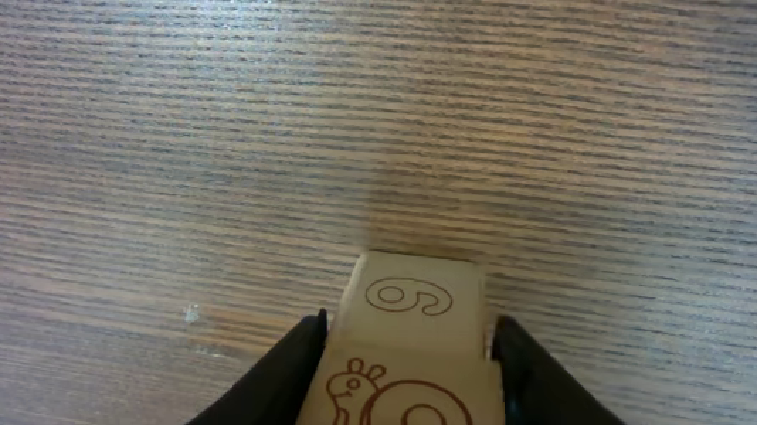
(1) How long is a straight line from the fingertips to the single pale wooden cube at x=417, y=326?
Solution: Estimated at 1.2 cm.
